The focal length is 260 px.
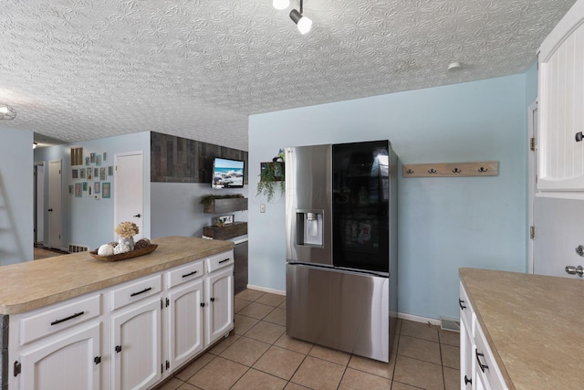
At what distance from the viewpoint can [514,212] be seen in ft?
7.50

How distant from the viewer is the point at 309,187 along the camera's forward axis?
2.15 meters

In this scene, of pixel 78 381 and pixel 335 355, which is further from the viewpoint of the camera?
pixel 335 355

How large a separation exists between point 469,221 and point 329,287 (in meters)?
1.49

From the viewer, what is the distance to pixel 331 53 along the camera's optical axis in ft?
6.16

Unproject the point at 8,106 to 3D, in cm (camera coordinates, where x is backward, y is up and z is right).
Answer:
(-298, 103, -330)

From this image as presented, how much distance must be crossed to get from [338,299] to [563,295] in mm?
1306

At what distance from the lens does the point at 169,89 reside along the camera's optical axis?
99.7 inches

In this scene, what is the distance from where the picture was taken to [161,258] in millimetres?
1771

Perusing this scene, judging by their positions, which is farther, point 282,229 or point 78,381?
point 282,229

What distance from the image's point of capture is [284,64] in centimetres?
203

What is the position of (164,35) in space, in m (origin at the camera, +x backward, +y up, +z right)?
(-1.63, 1.02, -0.81)

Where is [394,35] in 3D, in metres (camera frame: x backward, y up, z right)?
(-1.64, 1.03, 0.66)

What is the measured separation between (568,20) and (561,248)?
1395mm

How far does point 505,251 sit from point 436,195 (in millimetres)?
746

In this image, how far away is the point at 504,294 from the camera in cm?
114

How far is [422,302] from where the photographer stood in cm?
259

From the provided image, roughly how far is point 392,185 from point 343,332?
1.25m

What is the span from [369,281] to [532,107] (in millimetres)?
1910

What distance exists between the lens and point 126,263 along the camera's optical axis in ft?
5.41

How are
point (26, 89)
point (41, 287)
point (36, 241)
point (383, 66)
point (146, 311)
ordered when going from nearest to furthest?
point (41, 287) → point (146, 311) → point (383, 66) → point (26, 89) → point (36, 241)

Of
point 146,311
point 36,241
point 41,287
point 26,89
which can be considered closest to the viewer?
point 41,287

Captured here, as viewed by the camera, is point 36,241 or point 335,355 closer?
point 335,355
